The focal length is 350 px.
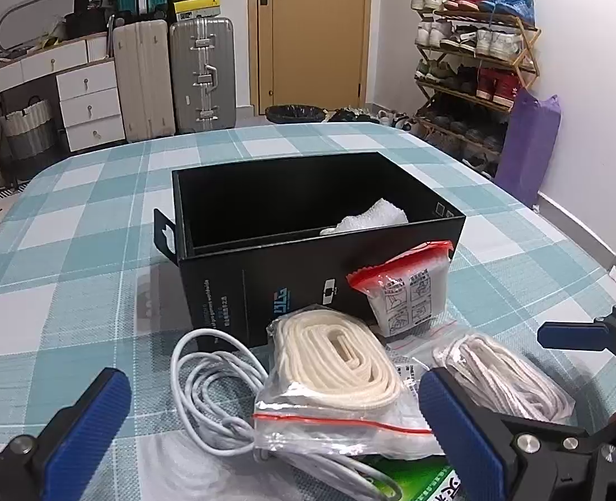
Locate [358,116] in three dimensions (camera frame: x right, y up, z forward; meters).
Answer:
(0.315, 0.815, 1.974)

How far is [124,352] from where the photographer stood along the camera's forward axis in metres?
0.187

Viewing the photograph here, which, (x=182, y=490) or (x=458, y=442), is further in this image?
(x=182, y=490)

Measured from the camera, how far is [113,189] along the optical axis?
37.5 centimetres

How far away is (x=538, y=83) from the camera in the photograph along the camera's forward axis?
1197 mm

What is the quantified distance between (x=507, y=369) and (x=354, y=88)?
2.708m

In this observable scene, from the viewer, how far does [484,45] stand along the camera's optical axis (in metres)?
1.167

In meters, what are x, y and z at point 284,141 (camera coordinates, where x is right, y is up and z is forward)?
(-0.036, 0.176, 0.534)

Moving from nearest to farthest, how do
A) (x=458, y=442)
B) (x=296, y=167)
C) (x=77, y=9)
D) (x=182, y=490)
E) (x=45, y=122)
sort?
(x=458, y=442) → (x=182, y=490) → (x=296, y=167) → (x=77, y=9) → (x=45, y=122)

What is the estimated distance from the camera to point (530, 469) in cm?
5.3

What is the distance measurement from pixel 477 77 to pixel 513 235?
4.721ft

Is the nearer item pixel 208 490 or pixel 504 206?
pixel 208 490

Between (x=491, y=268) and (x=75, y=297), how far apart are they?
357 millimetres

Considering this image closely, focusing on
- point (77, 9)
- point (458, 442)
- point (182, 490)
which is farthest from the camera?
point (77, 9)

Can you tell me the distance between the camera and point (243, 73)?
83.80 inches

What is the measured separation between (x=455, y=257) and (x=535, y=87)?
1.534 meters

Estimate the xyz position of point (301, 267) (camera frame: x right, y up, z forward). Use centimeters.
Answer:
(-0.4, -0.8, 17.8)

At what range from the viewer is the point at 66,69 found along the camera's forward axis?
51.19 inches

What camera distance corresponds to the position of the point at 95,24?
4.170ft

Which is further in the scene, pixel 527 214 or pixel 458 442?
pixel 527 214

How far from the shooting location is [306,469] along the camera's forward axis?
0.377ft

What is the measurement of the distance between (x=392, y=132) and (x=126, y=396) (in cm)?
63.9

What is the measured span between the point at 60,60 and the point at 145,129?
662mm
